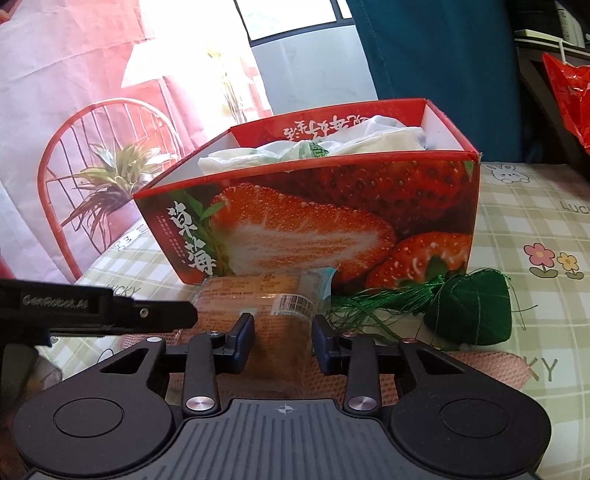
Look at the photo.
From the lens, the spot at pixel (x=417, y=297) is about 19.4cm away.
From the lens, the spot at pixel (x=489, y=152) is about 37.3cm away.
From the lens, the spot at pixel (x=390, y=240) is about 18.5cm away.
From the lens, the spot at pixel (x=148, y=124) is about 56.8cm away.
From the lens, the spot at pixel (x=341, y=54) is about 149.5cm away.
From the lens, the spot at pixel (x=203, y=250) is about 26.3cm away.
